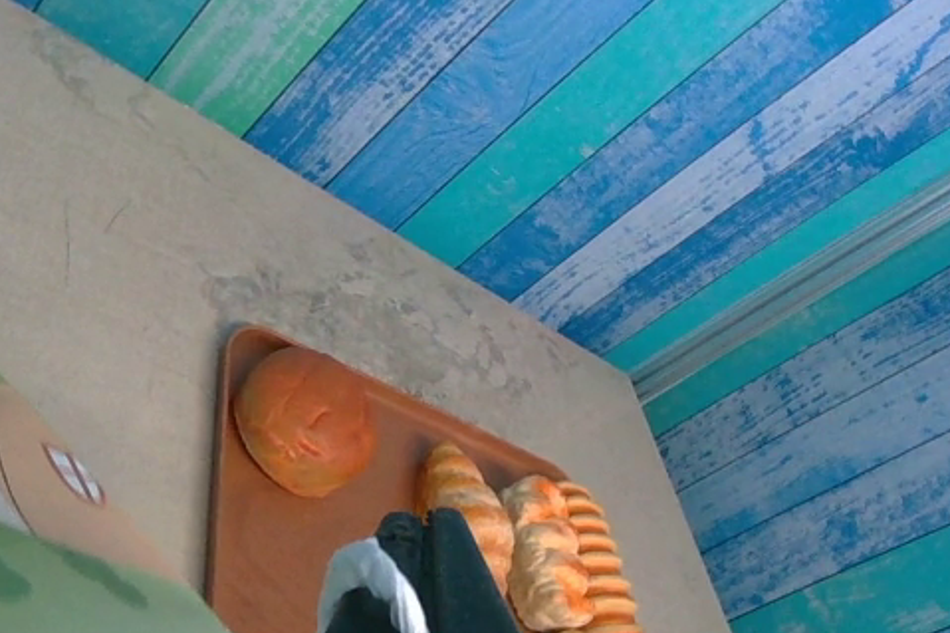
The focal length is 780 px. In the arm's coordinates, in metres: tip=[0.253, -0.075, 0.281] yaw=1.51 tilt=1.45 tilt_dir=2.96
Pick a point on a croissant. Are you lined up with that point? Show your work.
Croissant: pixel (455, 485)
Where the gripper would land if it went straight down: below the image
Gap right in the image ≈ 0.255 m
Gap up in the image ≈ 0.288 m
Image right, in the arm's axes = (cos(yaw), sin(yaw)) = (cos(1.51), sin(1.51)) = (0.061, 0.998)
Image up, in the arm's axes = (-sin(yaw), cos(yaw)) = (-0.998, 0.061)
Move = gap right × image right + gap up × image up = 0.255 × (0.061, 0.998) + 0.288 × (-0.998, 0.061) = (-0.272, 0.272) m
New position = tip + move = (0.253, -0.075) + (-0.272, 0.272) = (-0.019, 0.197) m
Length of the move = √((-0.272)² + 0.272²) = 0.385 m
Lined up (within 0.02 m)? 0.385 ≥ 0.02, so no
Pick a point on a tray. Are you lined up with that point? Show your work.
Tray: pixel (274, 538)
Where the gripper would land if it went straight down: below the image
Gap right in the image ≈ 0.141 m
Gap up in the image ≈ 0.206 m
Image right, in the arm's axes = (cos(yaw), sin(yaw)) = (cos(1.51), sin(1.51)) = (0.061, 0.998)
Image up, in the arm's axes = (-sin(yaw), cos(yaw)) = (-0.998, 0.061)
Move = gap right × image right + gap up × image up = 0.141 × (0.061, 0.998) + 0.206 × (-0.998, 0.061) = (-0.197, 0.153) m
New position = tip + move = (0.253, -0.075) + (-0.197, 0.153) = (0.056, 0.078) m
Length of the move = √((-0.197)² + 0.153²) = 0.249 m
Lined up (within 0.02 m)? 0.249 ≥ 0.02, so no
